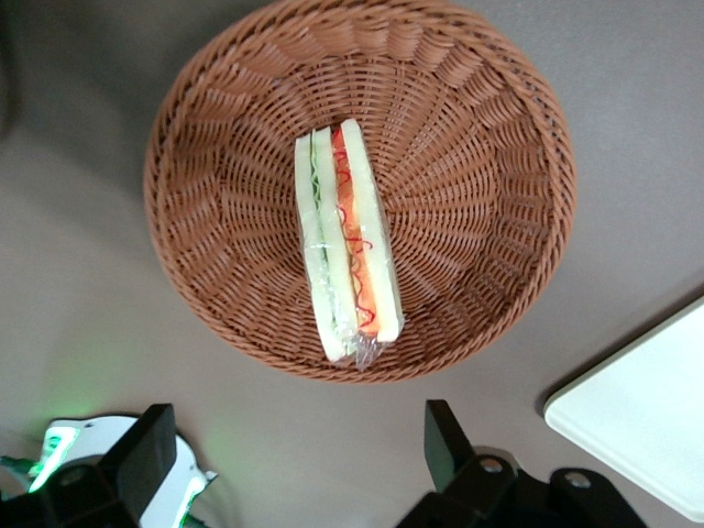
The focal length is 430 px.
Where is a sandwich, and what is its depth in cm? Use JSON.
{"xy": [343, 245], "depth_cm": 26.7}
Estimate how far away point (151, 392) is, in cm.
45.6
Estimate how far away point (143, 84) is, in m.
0.294
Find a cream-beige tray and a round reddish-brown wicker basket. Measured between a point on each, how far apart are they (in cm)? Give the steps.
Cream-beige tray: pixel (649, 424), depth ≈ 48.9 cm
Round reddish-brown wicker basket: pixel (473, 165), depth ≈ 31.1 cm
Gap in the image plane ≈ 35.9 cm
Depth gap = 48.9 - 31.1 = 17.8 cm
Straight-line distance = sqrt(gap in the image plane^2 + depth gap^2) = sqrt(35.9^2 + 17.8^2) = 40.1 cm
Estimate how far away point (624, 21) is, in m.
0.277
